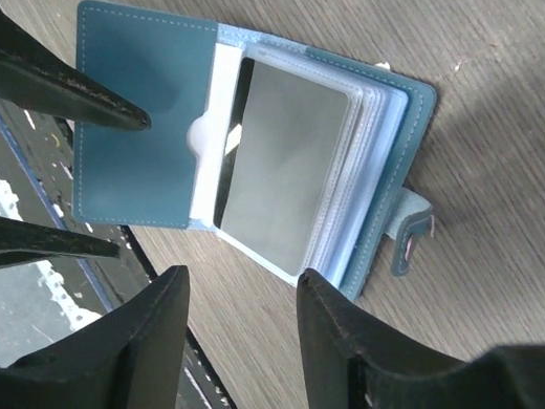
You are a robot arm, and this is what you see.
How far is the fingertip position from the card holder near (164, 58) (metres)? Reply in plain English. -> About 0.102 m from the card holder near (164, 58).
